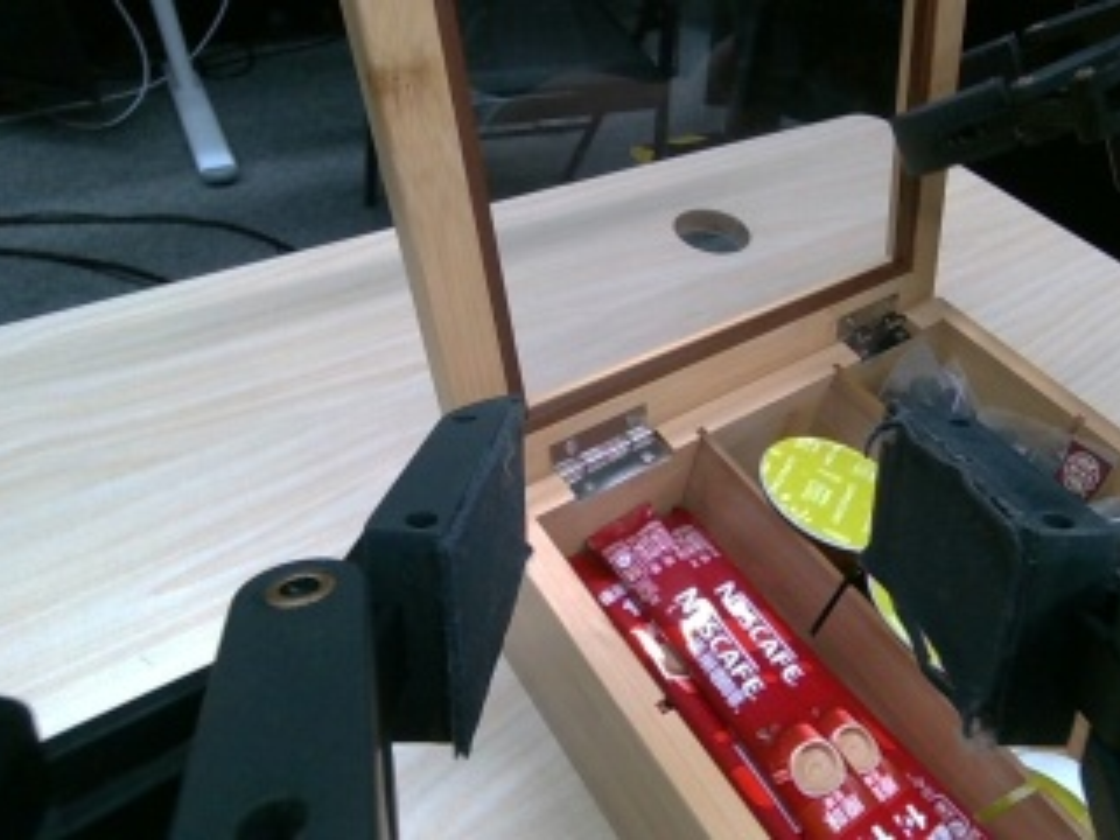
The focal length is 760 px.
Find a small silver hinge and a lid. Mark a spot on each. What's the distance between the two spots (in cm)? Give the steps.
Small silver hinge: pixel (610, 449), depth ~ 25.2 cm
Lid: pixel (642, 281), depth ~ 24.8 cm
Difference across the image ~ 5.6 cm
Depth difference = 25.2 - 24.8 = 0.4 cm
Straight-line distance = sqrt(difference across the image**2 + depth difference**2) = sqrt(5.6**2 + 0.4**2) = 5.6 cm
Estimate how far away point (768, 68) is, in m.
0.250
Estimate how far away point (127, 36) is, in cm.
165.2
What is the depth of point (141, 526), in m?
0.292
